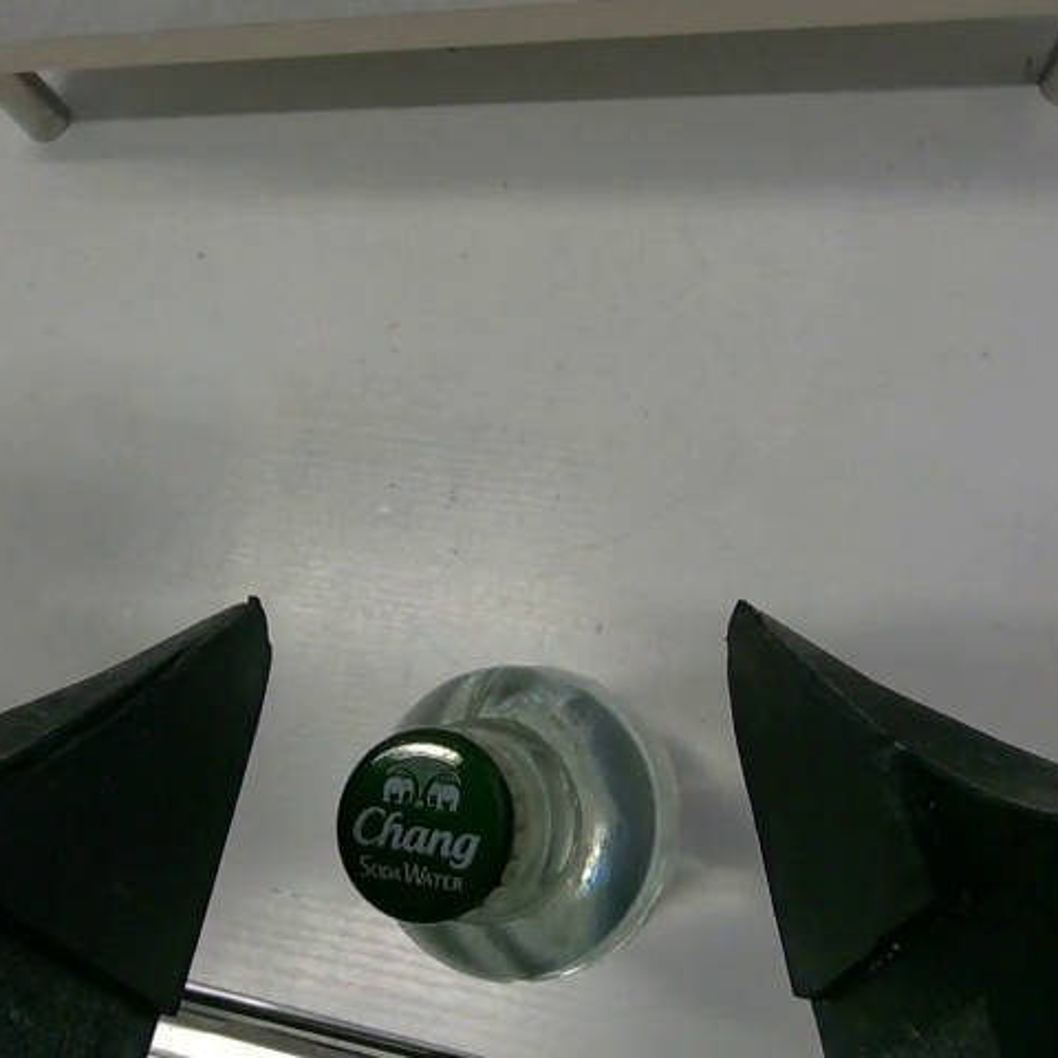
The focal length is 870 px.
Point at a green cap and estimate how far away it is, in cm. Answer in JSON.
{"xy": [426, 803], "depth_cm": 12.2}
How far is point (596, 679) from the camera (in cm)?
29.1
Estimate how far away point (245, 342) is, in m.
0.364
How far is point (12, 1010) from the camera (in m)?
0.081
